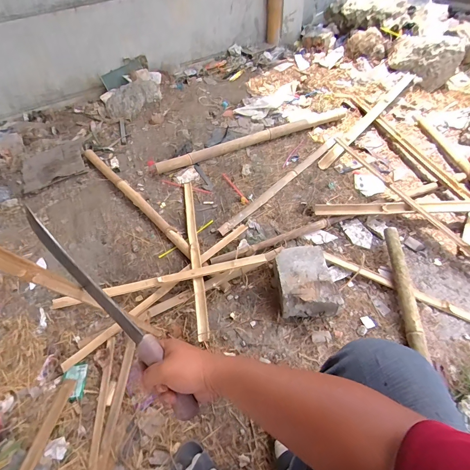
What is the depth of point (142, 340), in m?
0.433
